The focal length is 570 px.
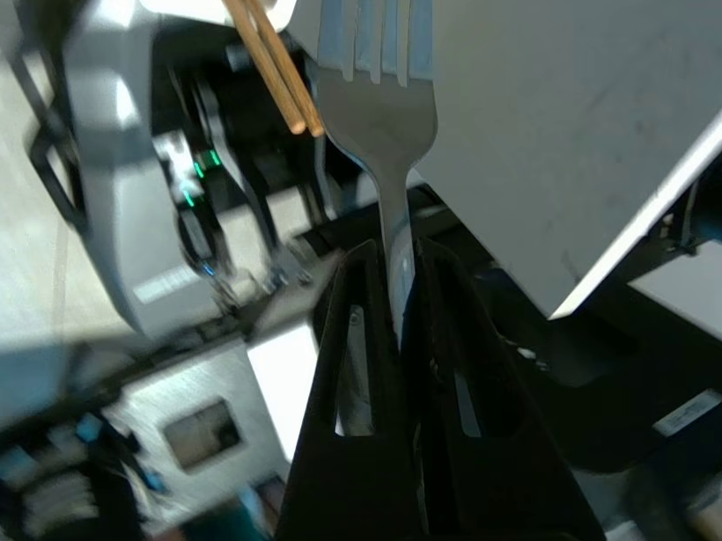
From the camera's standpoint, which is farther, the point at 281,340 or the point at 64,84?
the point at 64,84

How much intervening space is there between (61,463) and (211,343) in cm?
12.9

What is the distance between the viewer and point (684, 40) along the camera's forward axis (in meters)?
0.18

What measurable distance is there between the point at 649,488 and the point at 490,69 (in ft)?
0.76

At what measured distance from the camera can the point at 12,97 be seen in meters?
0.80

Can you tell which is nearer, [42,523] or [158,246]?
[42,523]

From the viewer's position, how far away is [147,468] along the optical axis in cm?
42.2

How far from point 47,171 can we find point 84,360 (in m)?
0.73

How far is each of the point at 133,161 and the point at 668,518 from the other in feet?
2.09

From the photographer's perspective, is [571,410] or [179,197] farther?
[179,197]

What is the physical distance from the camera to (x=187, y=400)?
0.41 m

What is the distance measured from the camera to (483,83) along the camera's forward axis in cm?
23.4

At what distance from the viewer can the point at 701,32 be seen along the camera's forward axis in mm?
176

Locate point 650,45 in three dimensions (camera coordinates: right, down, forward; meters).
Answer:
(0.092, -0.072, 0.187)

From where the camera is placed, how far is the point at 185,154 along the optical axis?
739 mm

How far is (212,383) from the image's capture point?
1.372ft

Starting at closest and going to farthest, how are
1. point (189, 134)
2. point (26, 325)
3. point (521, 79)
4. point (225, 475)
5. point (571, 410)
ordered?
point (521, 79) → point (571, 410) → point (225, 475) → point (189, 134) → point (26, 325)

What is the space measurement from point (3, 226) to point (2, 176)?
10.2 centimetres

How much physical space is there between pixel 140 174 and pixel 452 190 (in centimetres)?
55.4

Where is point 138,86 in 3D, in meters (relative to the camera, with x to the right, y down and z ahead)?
(-0.243, -0.199, 0.620)

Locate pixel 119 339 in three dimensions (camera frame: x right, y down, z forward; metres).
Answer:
(-0.554, 0.157, 1.282)

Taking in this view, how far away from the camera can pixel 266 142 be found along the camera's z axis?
0.81 m

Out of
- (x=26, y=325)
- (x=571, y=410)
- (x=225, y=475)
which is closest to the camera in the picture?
(x=571, y=410)
